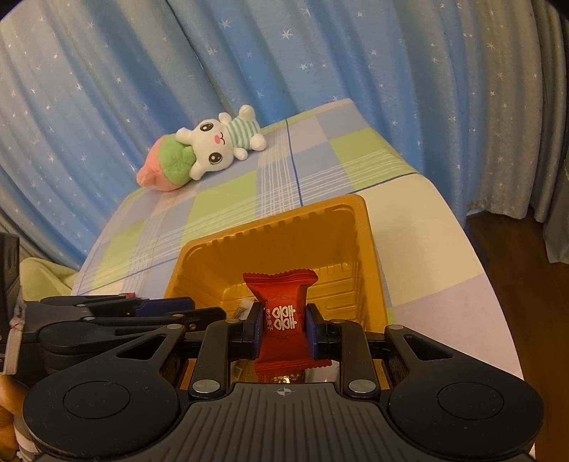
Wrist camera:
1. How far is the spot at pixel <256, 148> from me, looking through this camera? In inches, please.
21.6 in from the camera.
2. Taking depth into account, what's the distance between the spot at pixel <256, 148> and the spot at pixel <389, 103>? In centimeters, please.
They're about 48.1 cm apart.
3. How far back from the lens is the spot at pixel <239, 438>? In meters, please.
It's 0.041 m away.
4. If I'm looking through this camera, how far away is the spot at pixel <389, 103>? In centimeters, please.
About 70.3 cm.
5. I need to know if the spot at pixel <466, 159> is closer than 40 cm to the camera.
no
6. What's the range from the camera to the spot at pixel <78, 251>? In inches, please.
It's 44.0 in away.
